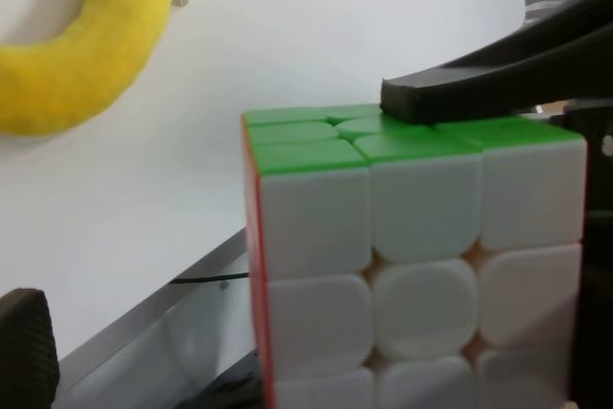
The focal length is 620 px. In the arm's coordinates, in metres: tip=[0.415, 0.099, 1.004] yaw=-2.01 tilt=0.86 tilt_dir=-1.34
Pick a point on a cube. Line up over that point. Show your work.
Cube: pixel (421, 271)
Where the gripper would land: (309, 325)
Error right in the image ≈ 0.007 m
Error up in the image ≈ 0.010 m
Image right, in the arm's axes = (cos(yaw), sin(yaw)) = (cos(-2.01), sin(-2.01)) = (-0.425, -0.905)
Image up, in the arm's axes = (-sin(yaw), cos(yaw)) = (0.905, -0.425)
Move = error right × image right + error up × image up = 0.007 × (-0.425, -0.905) + 0.010 × (0.905, -0.425) = (0.006, -0.011) m
Target = tip + move = (0.415, 0.099) + (0.006, -0.011) = (0.421, 0.088) m
Distance to move = √(0.006² + (-0.011)²) = 0.013 m
Lined up before the move (within 0.02 m)? 0.013 < 0.02, so yes
